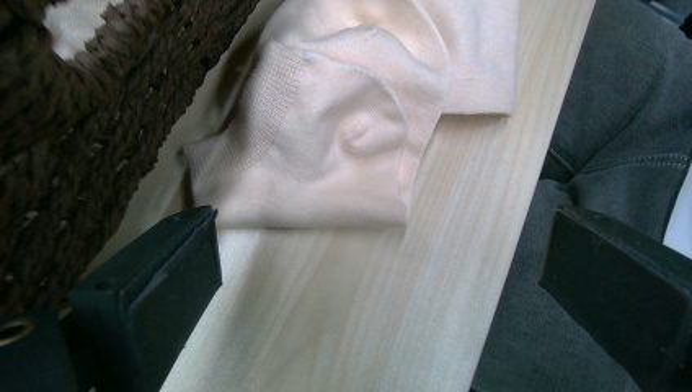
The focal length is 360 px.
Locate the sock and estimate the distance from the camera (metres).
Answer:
[351,123], 0.139 metres

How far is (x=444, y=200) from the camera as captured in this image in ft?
0.537

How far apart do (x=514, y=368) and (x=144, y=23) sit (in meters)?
0.281

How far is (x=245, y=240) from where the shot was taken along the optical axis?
143 millimetres

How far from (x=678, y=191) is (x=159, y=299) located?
13.39 inches

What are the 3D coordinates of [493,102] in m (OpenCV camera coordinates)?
(0.068, -0.043, 0.163)

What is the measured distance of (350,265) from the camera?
0.491 feet

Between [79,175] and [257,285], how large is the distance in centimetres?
7.1

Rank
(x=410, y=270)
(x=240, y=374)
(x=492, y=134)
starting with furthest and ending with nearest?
(x=492, y=134)
(x=410, y=270)
(x=240, y=374)

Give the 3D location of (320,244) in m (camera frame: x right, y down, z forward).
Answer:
(-0.011, 0.020, 0.149)

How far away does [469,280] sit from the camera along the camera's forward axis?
159 mm

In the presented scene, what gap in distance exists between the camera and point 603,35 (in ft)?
0.983

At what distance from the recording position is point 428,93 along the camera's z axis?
0.486 feet

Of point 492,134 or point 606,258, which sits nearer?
point 606,258

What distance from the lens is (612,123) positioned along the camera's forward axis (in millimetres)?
301

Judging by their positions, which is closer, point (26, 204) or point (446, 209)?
point (26, 204)

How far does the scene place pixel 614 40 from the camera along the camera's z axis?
299 millimetres

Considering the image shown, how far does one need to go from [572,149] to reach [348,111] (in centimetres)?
27.6
